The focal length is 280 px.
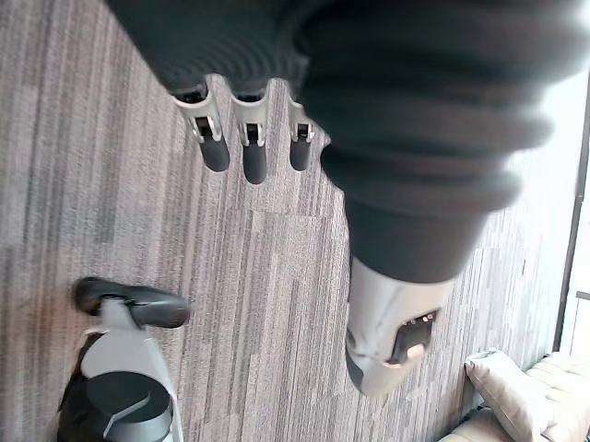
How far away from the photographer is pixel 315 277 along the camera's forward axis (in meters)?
0.781

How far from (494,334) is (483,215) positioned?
79.72 inches

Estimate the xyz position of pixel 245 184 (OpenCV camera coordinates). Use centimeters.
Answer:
(-12.5, -10.2, 62.7)

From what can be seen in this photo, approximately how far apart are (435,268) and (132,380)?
340 mm

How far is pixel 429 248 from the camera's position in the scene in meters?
0.066

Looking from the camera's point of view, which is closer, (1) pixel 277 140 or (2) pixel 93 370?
(2) pixel 93 370

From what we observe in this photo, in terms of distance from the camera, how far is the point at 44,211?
44.4cm

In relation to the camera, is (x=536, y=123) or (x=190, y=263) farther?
(x=190, y=263)

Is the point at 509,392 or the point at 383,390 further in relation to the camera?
the point at 509,392

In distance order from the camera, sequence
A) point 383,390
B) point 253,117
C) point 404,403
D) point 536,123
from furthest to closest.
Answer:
point 404,403, point 253,117, point 383,390, point 536,123

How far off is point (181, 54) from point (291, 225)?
0.643m

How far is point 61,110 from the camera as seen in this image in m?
0.440

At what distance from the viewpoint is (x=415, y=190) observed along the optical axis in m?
0.063

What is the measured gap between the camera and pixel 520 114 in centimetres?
6.1

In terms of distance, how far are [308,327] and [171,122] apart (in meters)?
0.609

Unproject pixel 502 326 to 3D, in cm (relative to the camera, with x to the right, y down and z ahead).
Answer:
(124.4, 59.7, 170.1)

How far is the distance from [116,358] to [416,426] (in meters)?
1.341

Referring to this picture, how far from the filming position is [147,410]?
0.272 meters

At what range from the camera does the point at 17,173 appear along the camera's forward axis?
1.381ft

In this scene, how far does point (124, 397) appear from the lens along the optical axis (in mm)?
270

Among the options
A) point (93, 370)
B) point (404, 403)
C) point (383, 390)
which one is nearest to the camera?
point (383, 390)

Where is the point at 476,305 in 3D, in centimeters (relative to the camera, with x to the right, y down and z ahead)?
(91.2, 39.4, 143.8)

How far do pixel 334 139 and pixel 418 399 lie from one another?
144.2 cm
